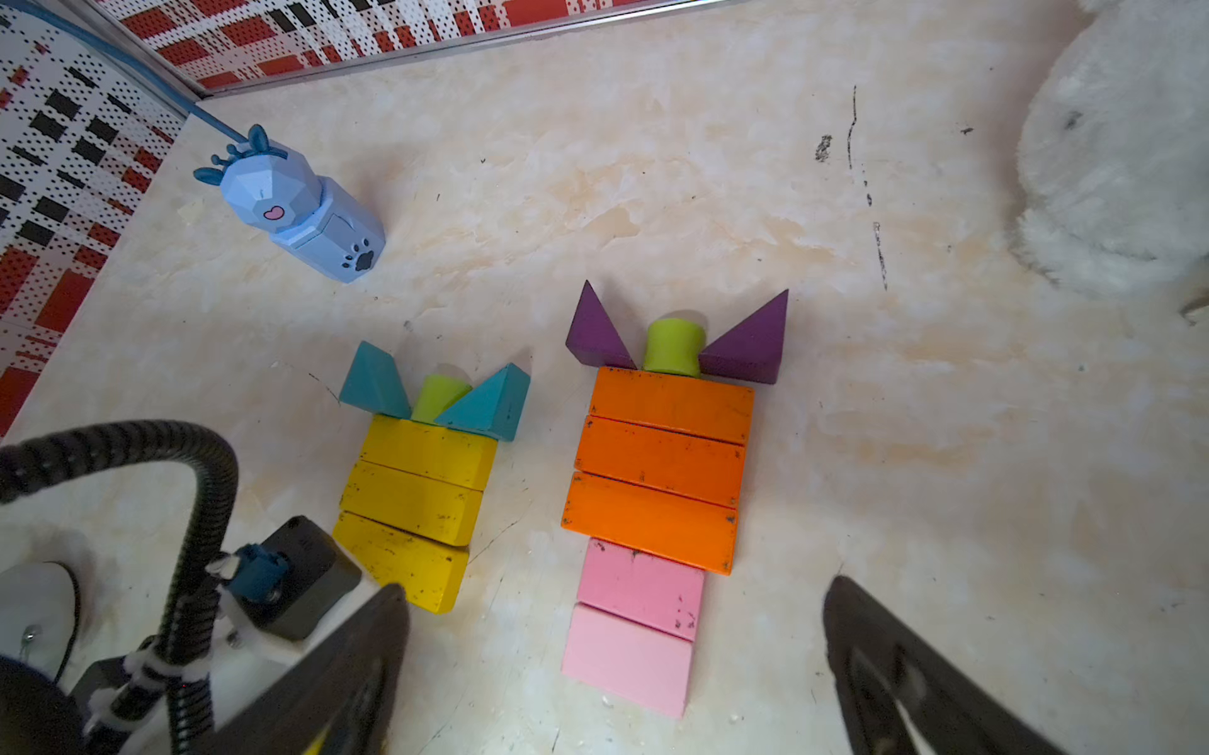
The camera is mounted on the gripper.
Query: Trimming the image upward from its lower edge, which of the orange carrot or the pink bars is the first to be trimmed off?
Result: The pink bars.
Query: Scanning the photo from top to bottom, which of the orange carrot or the pink bars would you reach first?
Result: The orange carrot.
